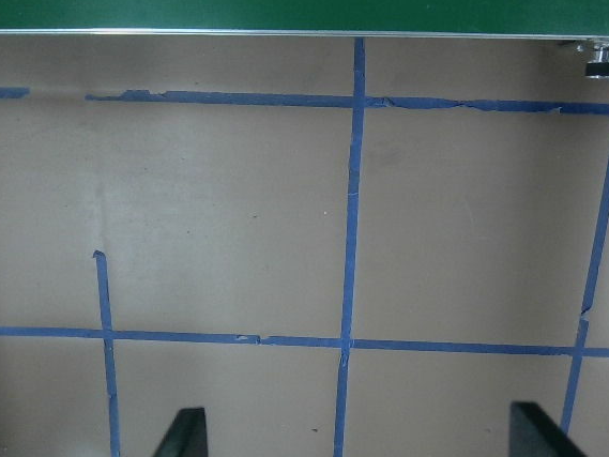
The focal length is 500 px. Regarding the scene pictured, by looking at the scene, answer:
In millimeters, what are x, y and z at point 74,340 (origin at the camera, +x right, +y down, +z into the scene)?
(-240, 118, 525)

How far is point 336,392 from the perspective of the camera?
0.524 meters

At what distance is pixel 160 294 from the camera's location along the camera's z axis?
0.508 m

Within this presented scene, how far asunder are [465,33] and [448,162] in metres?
0.127

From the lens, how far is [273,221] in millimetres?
484

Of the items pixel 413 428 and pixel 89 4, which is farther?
pixel 413 428

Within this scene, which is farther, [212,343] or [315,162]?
[212,343]

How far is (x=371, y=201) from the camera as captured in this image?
1.558 feet

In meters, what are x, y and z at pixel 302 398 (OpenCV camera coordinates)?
(-0.002, 0.182, 0.528)

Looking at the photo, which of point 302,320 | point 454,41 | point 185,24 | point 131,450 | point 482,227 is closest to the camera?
point 185,24

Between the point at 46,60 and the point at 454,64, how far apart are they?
0.367m

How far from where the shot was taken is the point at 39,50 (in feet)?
1.497

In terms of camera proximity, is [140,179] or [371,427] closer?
[140,179]

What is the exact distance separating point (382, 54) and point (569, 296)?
0.300 meters

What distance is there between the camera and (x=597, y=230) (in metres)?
0.471

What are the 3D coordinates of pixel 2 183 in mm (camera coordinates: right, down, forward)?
(-291, -43, 488)

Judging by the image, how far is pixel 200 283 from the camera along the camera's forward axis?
0.503 metres

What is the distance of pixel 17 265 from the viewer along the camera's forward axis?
1.665ft

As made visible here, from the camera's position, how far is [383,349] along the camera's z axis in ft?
1.675

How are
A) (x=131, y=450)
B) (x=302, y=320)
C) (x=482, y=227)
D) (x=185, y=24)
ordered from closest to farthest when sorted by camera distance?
(x=185, y=24), (x=482, y=227), (x=302, y=320), (x=131, y=450)

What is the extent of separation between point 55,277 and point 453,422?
0.441 meters

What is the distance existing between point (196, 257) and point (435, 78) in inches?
11.10

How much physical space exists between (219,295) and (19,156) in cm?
23.1
